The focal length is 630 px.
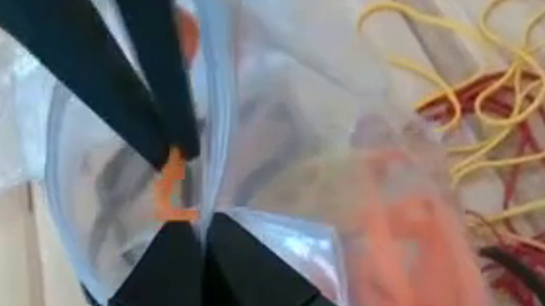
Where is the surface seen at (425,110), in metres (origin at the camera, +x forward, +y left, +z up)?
(0.342, -0.074, 0.022)

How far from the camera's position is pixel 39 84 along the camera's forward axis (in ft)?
1.412

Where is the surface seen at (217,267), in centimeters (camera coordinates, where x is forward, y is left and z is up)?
(8.3, 0.8, -1.5)

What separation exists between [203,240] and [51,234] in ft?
1.009

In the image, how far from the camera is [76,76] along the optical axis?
4.71 inches

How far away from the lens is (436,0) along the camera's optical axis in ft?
1.226

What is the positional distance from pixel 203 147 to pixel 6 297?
280mm

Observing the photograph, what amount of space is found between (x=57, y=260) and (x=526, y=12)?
0.289 m

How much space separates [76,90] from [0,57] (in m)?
0.382

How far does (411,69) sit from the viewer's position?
358 millimetres

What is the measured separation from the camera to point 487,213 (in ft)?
1.019

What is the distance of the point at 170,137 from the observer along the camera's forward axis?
130mm

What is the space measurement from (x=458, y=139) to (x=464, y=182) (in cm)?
2.2

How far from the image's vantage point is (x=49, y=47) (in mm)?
116

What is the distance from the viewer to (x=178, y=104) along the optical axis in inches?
4.98

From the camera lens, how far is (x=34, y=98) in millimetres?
426

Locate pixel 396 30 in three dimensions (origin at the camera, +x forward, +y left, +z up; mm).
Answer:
(372, -66, 68)
